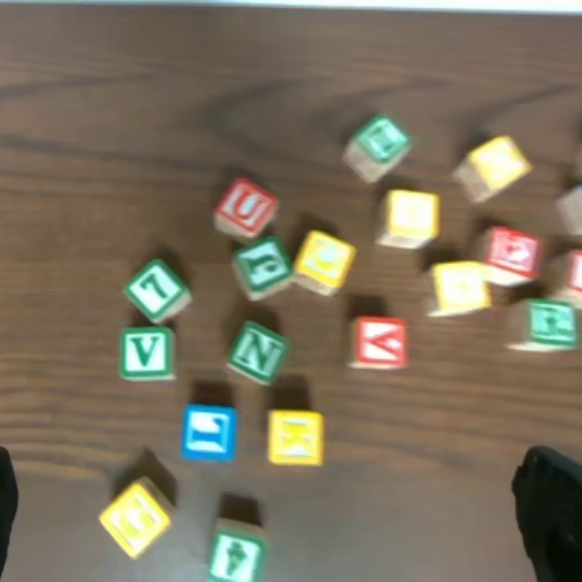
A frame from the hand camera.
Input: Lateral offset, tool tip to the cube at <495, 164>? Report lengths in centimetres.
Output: 16.2 cm to the right
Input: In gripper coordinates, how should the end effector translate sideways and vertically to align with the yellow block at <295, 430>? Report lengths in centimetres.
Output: 2.1 cm to the right, then 14.2 cm down
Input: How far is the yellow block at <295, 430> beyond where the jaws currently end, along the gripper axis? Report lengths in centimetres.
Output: 17.6 cm
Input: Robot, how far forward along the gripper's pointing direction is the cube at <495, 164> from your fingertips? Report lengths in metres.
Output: 0.292 m
